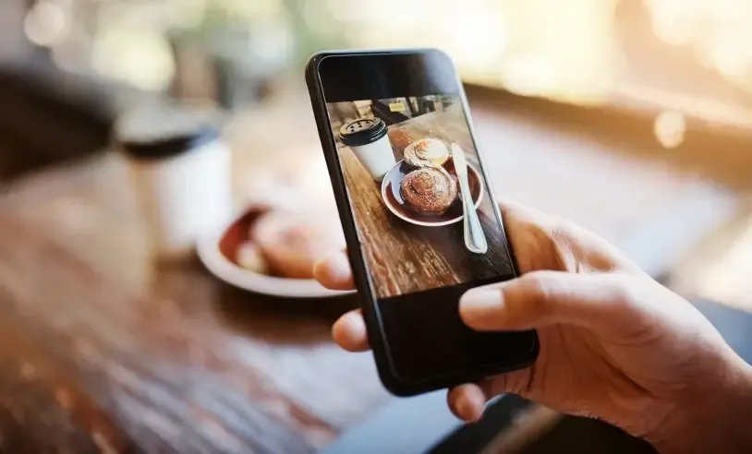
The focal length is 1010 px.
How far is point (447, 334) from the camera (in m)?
0.40
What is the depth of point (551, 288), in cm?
37.7
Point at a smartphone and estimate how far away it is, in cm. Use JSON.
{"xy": [414, 213], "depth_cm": 41.4}
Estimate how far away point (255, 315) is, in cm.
50.9
